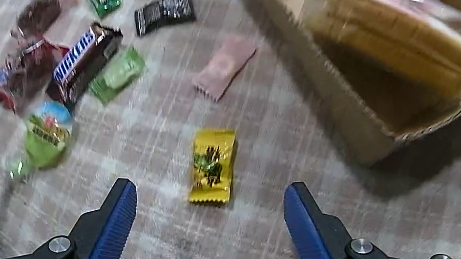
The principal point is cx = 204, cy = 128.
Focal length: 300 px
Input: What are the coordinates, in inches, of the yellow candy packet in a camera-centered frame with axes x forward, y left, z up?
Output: (7.2, -0.2, -0.9)
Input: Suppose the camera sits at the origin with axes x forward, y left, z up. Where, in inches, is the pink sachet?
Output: (8.2, -0.8, 1.6)
